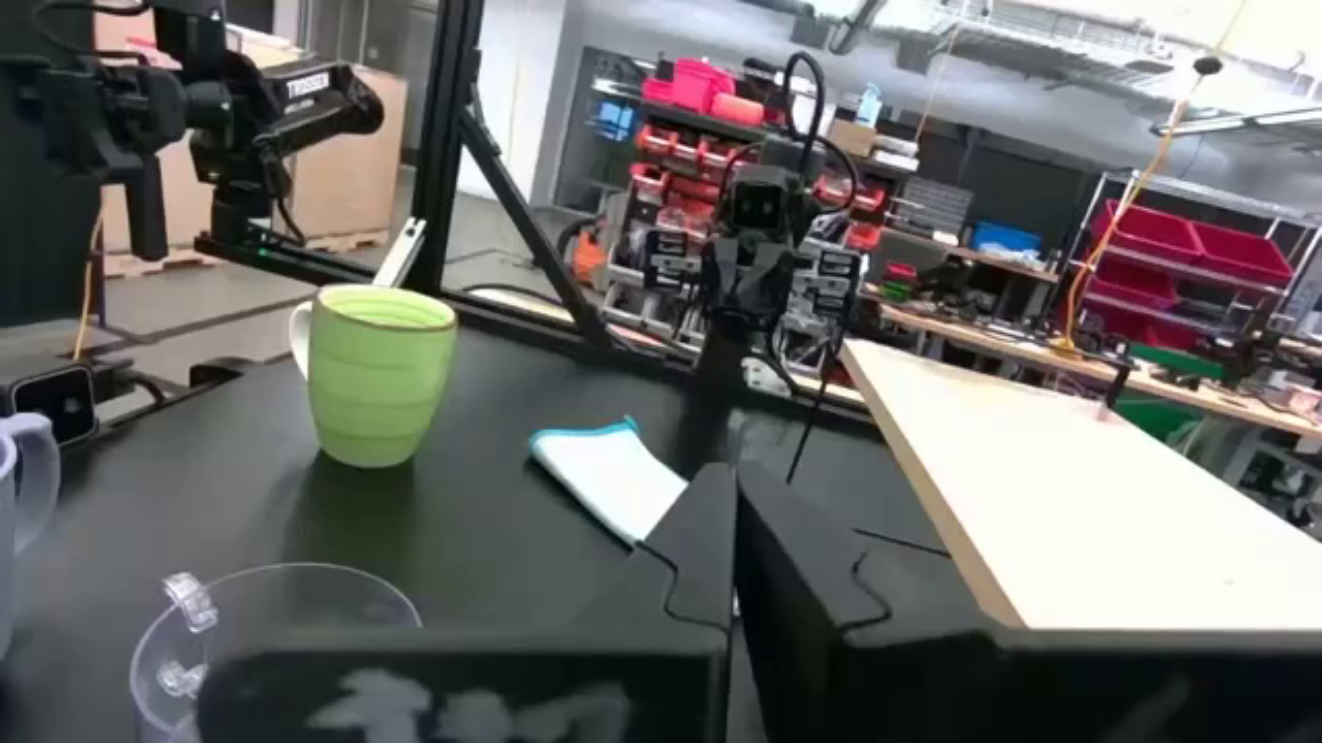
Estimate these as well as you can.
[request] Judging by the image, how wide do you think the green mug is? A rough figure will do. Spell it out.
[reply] Nine centimetres.
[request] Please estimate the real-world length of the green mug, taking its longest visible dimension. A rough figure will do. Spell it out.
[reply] Thirteen centimetres.
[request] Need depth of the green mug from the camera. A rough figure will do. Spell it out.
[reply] Forty-one centimetres.
